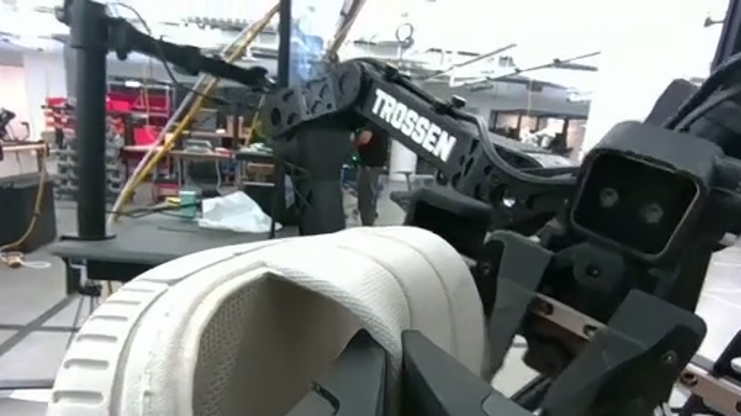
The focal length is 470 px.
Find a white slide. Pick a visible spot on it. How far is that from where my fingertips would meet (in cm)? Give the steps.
Where the fingertips would meet: pixel (388, 349), depth ~ 11.0 cm
White slide: pixel (204, 348), depth ~ 9.3 cm
Forward = object depth - fingertip depth = 9.3 - 11.0 = -1.7 cm
Right of the fingertips ~ -3.8 cm
Down from the fingertips ~ -0.3 cm
Total distance = sqrt(forward**2 + right**2 + down**2) = sqrt((-1.7)**2 + (-3.8)**2 + (-0.3)**2) = 4.2 cm
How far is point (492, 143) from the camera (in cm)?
32.6
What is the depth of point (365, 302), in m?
0.095
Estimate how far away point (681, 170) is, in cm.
18.8
